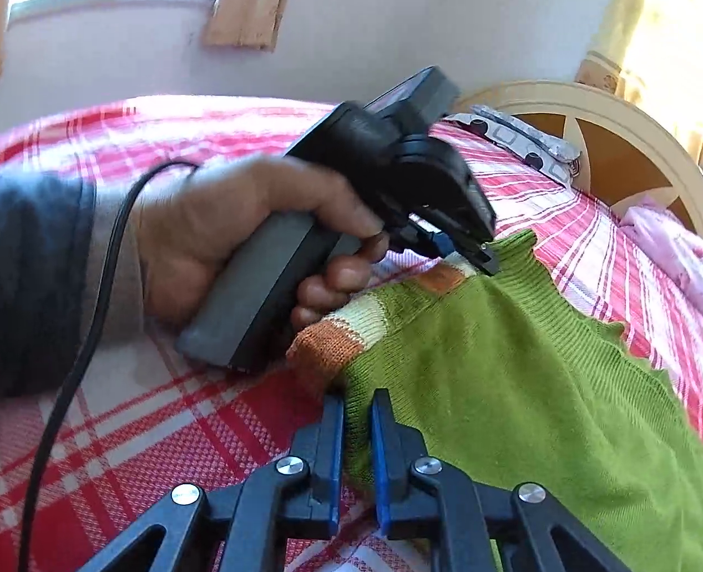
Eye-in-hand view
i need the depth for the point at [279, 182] ~15 cm
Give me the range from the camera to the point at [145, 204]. ~14 cm
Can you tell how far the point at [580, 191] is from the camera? ~128 cm
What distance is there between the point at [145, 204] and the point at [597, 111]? ~178 cm
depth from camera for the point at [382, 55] ~164 cm
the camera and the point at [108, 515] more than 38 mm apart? yes
